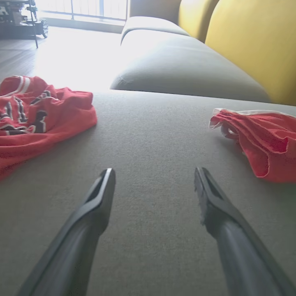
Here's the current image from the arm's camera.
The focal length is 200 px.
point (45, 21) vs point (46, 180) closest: point (46, 180)
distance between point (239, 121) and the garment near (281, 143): 5.7 centimeters
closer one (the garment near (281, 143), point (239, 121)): the garment near (281, 143)
